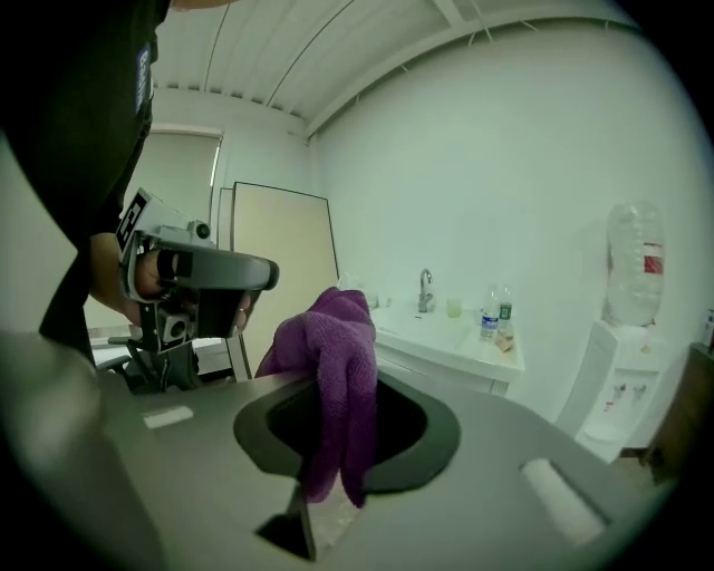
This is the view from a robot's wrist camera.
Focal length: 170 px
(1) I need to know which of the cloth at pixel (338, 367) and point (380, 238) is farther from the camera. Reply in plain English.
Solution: Of the cloth at pixel (338, 367) and point (380, 238), the one with the larger depth is point (380, 238).
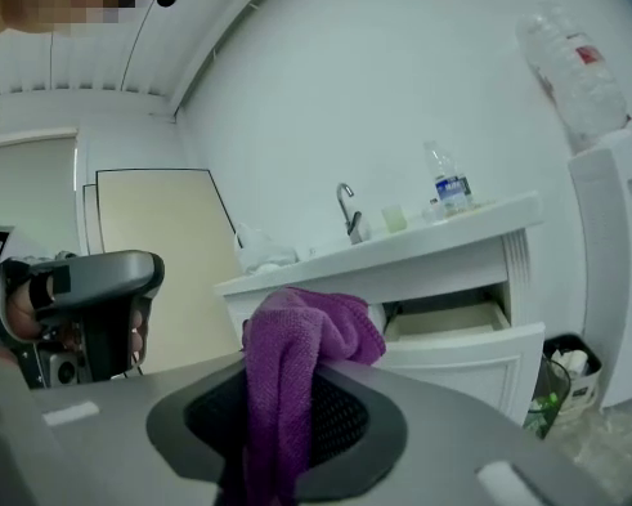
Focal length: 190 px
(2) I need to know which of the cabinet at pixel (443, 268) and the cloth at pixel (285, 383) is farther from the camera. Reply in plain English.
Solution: Of the cabinet at pixel (443, 268) and the cloth at pixel (285, 383), the one with the larger depth is the cabinet.
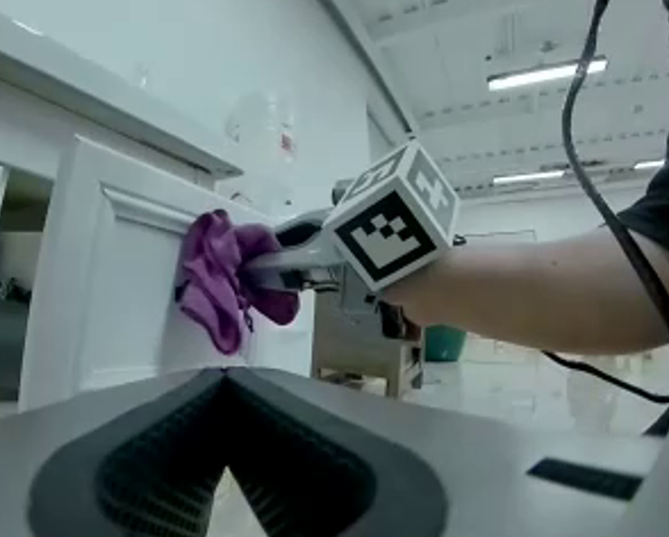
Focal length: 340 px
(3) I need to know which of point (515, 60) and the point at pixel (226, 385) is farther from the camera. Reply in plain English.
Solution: Of point (515, 60) and the point at pixel (226, 385), the one with the larger depth is point (515, 60).
